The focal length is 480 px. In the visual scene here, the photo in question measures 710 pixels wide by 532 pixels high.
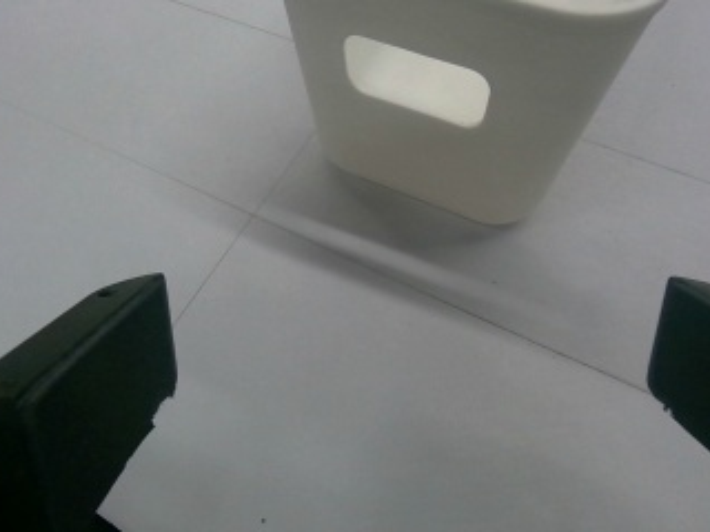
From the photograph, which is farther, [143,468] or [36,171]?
[36,171]

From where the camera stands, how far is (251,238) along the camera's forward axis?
7.31 inches

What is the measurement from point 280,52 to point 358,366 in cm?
15.7

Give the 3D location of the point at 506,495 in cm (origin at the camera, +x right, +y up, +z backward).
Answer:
(4.6, -6.9, -14.3)

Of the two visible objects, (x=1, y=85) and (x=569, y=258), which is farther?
(x=1, y=85)

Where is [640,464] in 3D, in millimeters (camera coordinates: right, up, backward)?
(87, -61, -145)

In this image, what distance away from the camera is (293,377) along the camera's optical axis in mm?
162

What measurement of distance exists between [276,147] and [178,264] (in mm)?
64

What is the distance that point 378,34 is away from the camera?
0.394ft

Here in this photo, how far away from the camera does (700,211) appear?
7.20 inches

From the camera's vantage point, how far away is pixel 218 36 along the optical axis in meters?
0.238

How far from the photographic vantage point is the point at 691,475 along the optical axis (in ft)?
0.469

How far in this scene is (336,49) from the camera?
0.132 metres

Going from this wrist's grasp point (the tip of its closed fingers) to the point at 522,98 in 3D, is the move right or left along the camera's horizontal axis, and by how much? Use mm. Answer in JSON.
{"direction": "right", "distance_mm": 30}

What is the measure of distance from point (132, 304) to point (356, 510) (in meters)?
0.100

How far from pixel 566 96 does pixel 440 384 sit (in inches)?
3.70

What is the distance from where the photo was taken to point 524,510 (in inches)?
5.55

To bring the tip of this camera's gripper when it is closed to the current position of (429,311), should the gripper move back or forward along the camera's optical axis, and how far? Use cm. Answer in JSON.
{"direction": "forward", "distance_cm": 5.7}

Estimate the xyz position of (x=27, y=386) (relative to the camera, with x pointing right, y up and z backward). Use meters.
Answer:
(-0.038, -0.014, -0.057)

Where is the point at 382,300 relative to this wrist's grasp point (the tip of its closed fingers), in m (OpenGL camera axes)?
(-0.001, -0.006, -0.060)

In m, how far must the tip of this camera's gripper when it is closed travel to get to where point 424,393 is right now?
0.058

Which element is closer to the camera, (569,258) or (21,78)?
(569,258)

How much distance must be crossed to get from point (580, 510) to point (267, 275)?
0.414ft

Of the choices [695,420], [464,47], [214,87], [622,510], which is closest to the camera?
[695,420]

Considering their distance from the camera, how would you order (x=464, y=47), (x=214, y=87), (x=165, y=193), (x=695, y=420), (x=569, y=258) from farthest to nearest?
(x=214, y=87)
(x=165, y=193)
(x=569, y=258)
(x=464, y=47)
(x=695, y=420)

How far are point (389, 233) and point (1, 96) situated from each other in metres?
0.194

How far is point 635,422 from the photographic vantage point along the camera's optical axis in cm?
15.0
